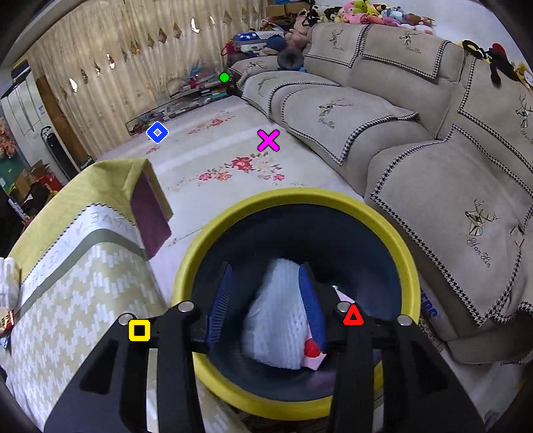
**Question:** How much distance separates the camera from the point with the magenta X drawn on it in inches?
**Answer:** 47.4 inches

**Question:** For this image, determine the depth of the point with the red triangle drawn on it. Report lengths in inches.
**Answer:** 2.7 inches

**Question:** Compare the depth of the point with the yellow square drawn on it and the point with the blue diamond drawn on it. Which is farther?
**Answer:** the point with the blue diamond drawn on it

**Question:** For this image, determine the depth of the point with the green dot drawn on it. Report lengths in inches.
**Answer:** 76.5 inches

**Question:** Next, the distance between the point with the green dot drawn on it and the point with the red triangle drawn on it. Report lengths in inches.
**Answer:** 101.0 inches

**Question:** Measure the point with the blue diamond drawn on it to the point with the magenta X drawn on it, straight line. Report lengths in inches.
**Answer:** 49.6 inches

